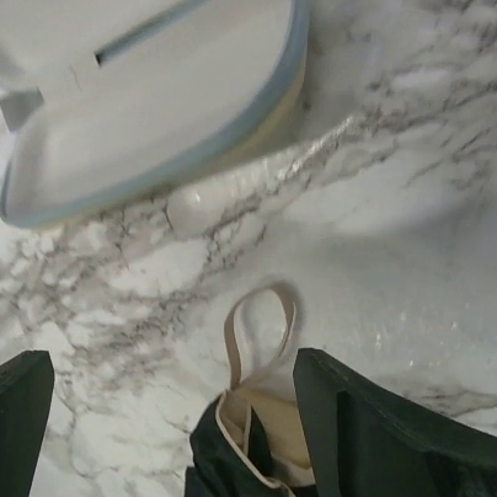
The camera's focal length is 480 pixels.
How far does the pale oval case at <140, 111> sit to either side of the jaws? Tell me briefly.
Maybe 1.9 cm to the left.
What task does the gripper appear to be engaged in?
Reaching for a dark fabric item with a beige loop
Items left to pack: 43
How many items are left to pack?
There are 43 items left to pack.
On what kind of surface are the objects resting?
The objects are resting on a white surface with a grey marble pattern.
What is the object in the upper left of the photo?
An open, pale case with a blue-grey rim
I need the approach-axis distance from the fingertips to the pale oval case at <140, 111>. Tell me briefly.
14.4 cm more.
